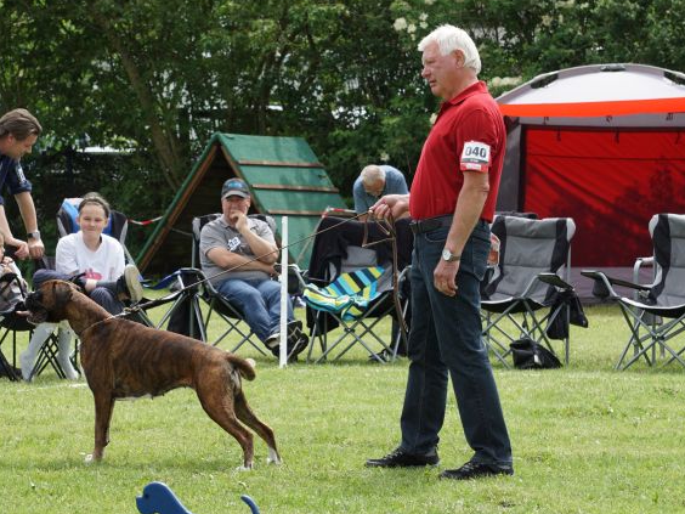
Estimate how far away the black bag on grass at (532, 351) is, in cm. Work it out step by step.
Edges: (513, 363), (562, 363)
True span: about 30.1 cm
Span in pixels = 562 - 513 = 49 px
Focal length: about 2520 px
Distance = focal length * true span / span in pixels = 2520 * 30.1 / 49 = 1548.0 cm
